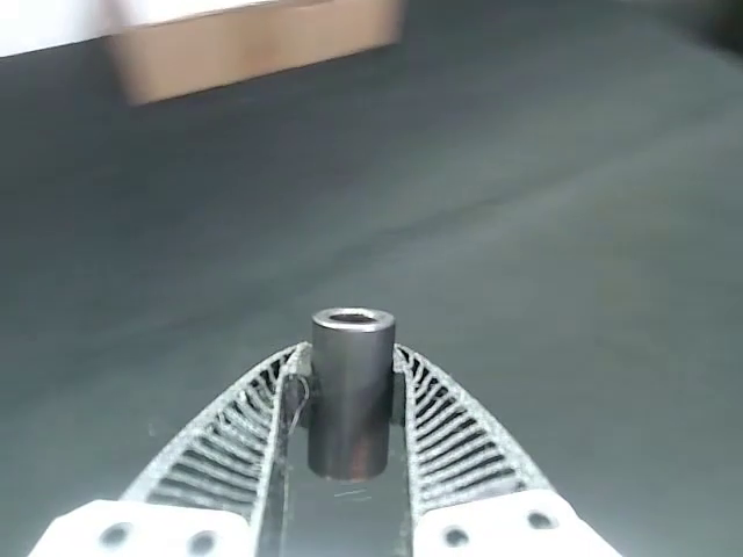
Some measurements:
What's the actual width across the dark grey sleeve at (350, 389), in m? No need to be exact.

The dark grey sleeve at (350, 389) measures 0.02m across.

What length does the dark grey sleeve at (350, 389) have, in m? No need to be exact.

Based on the photo, the length of the dark grey sleeve at (350, 389) is estimated at 0.04m.

